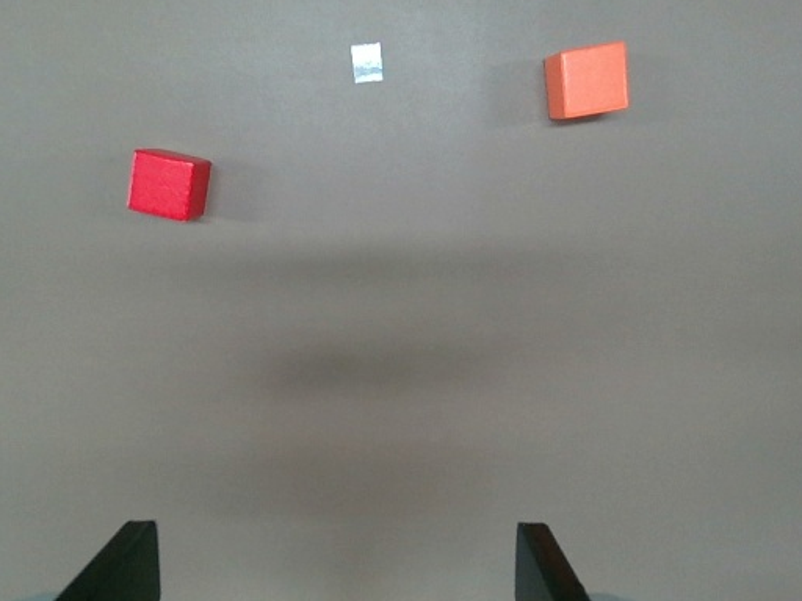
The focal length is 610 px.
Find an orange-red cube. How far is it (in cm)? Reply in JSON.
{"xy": [586, 80], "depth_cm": 46.5}
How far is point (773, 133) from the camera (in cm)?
51.7
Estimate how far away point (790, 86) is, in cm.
50.6
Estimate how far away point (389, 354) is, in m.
0.573
